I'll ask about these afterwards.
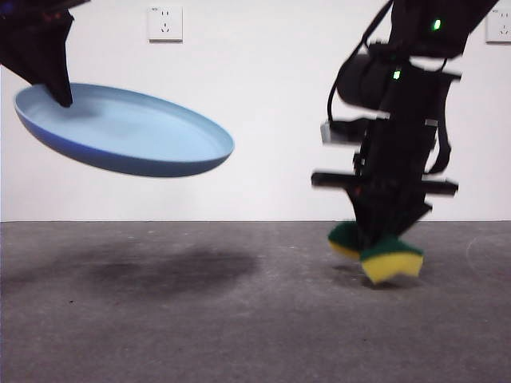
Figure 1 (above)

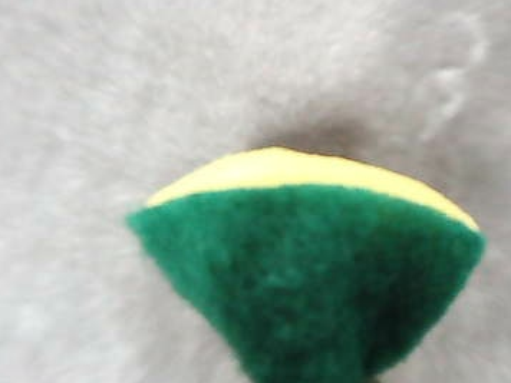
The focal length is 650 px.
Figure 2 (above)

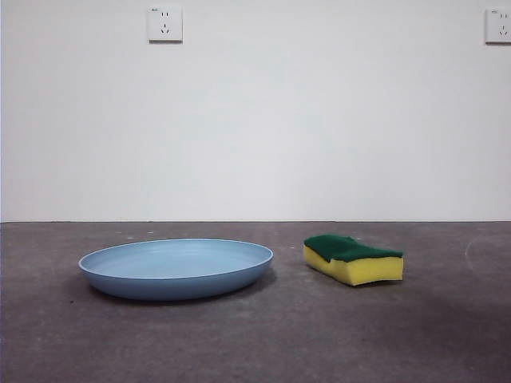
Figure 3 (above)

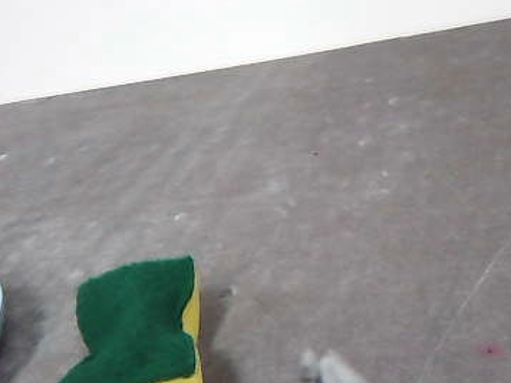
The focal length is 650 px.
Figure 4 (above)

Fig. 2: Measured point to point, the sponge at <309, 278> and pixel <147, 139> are 67 mm apart.
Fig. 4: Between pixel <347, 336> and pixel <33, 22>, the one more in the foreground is pixel <347, 336>.
